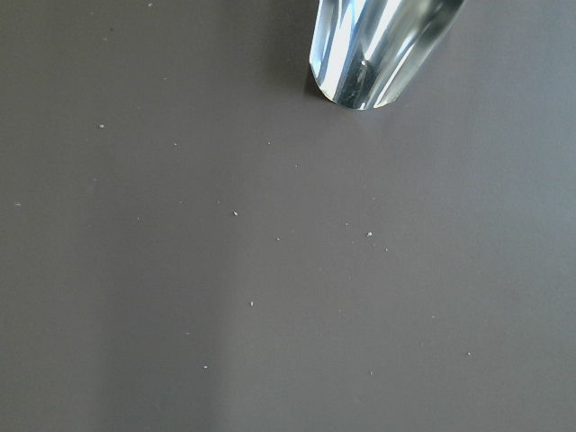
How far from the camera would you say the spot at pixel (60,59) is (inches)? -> 12.0 inches.
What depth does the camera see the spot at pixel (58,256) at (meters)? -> 0.310 meters.
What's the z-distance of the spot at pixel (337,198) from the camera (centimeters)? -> 31.4 centimeters.
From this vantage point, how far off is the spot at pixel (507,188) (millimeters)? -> 317 millimeters.
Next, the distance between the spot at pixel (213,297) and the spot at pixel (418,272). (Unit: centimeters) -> 15.7 centimeters.
